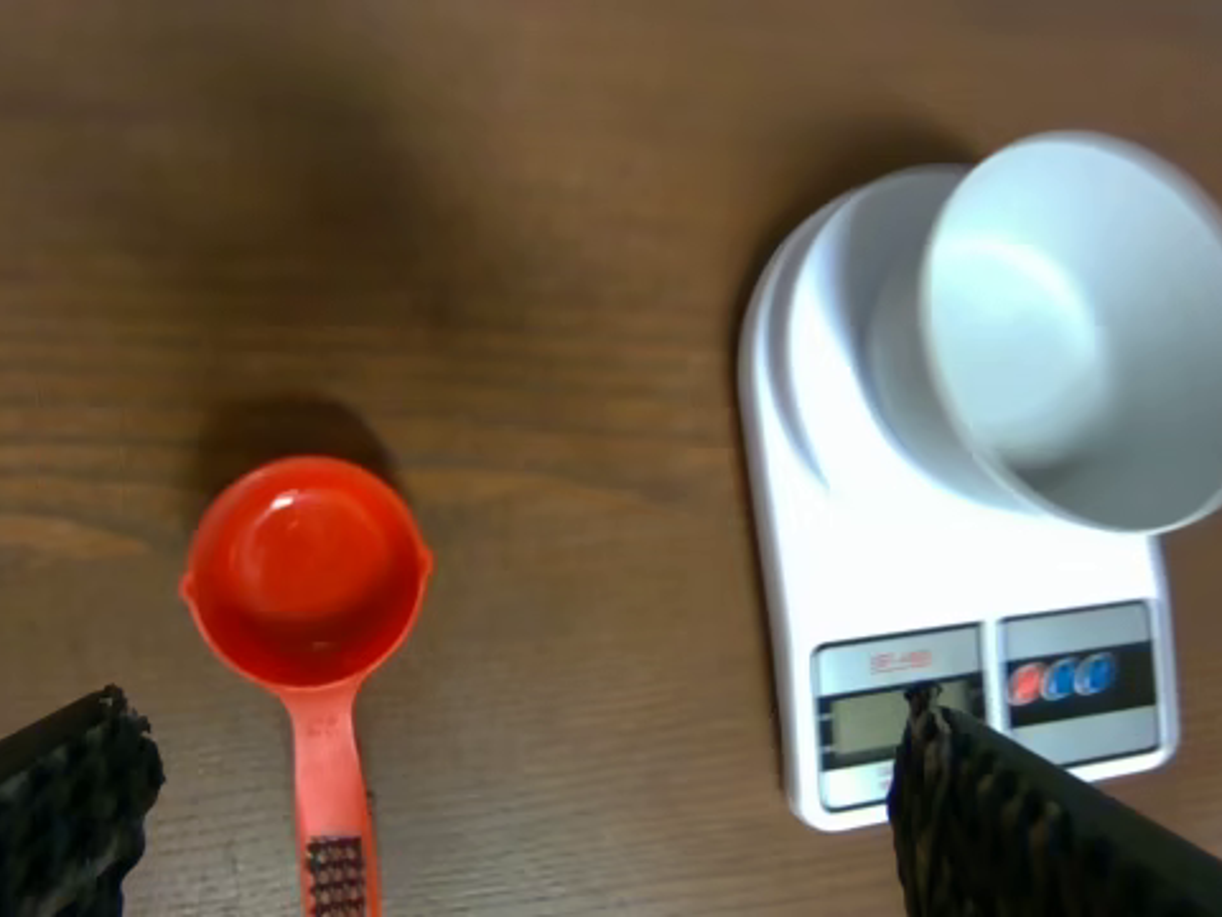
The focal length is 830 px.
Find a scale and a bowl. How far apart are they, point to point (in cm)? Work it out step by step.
Scale: pixel (831, 767), depth ≈ 26.6 cm
Bowl: pixel (1090, 334), depth ≈ 28.5 cm
Gap across the image ≈ 17.3 cm
Depth gap = 28.5 - 26.6 = 1.9 cm
Distance = √(gap across the image² + depth gap²) = √(17.3² + 1.9²) = 17.4 cm
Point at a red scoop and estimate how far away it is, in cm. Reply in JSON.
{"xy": [309, 574], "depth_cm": 24.7}
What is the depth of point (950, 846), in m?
0.092
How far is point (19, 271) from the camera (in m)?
0.254
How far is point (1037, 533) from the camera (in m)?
0.289
